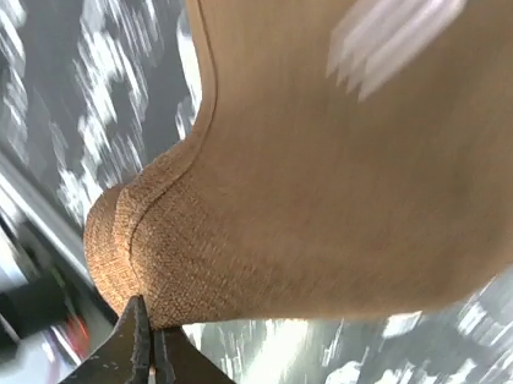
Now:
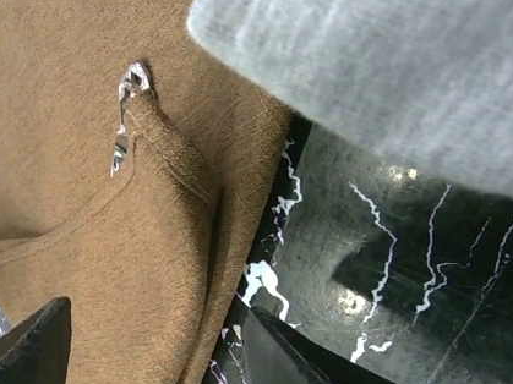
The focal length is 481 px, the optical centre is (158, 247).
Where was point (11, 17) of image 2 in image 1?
out of view
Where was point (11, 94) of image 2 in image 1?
out of view
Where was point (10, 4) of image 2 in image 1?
out of view
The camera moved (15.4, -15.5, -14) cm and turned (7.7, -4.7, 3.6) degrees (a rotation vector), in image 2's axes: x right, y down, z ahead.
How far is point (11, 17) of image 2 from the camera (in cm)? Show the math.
Same point in image 1: out of view, so can't triangulate
Estimated depth ≈ 27.0 cm
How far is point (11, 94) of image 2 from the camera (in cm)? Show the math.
Same point in image 1: out of view, so can't triangulate
Estimated depth ≈ 29.6 cm
